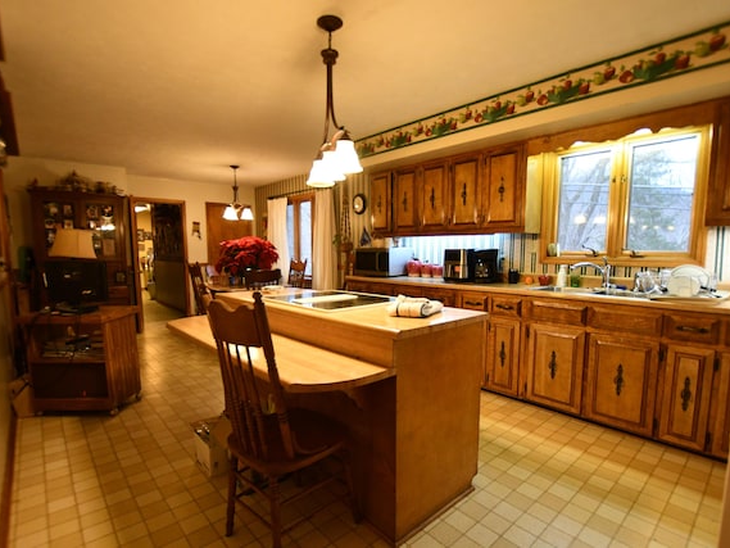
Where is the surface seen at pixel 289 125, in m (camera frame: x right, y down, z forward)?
(-0.74, -1.45, 3.56)

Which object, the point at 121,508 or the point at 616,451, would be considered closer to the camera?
the point at 121,508

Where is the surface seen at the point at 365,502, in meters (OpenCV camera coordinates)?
(0.00, 1.07, 1.71)

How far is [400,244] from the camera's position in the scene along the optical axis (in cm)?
451

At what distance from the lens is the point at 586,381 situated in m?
2.56

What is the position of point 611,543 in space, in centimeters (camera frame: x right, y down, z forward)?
(109, 119, 158)

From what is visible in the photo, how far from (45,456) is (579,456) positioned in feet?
10.9

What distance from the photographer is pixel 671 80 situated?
2.13 m

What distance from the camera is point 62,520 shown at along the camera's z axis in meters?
1.77

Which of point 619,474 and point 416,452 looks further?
point 619,474

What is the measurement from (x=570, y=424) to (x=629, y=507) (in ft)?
2.73

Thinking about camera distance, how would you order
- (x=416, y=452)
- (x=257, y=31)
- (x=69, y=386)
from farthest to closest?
(x=69, y=386) → (x=257, y=31) → (x=416, y=452)

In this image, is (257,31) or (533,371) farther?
(533,371)

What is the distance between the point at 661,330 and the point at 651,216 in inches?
39.5

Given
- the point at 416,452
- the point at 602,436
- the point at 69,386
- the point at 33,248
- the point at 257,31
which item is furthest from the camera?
the point at 33,248

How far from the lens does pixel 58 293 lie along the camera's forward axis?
9.37 ft

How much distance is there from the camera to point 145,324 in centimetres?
607

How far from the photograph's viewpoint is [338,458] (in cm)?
193

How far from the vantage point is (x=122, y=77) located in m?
2.55

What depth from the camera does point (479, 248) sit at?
12.3ft

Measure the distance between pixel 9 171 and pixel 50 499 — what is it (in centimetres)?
469

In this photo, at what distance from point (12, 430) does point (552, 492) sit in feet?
11.2

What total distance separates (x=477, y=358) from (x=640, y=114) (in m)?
2.06
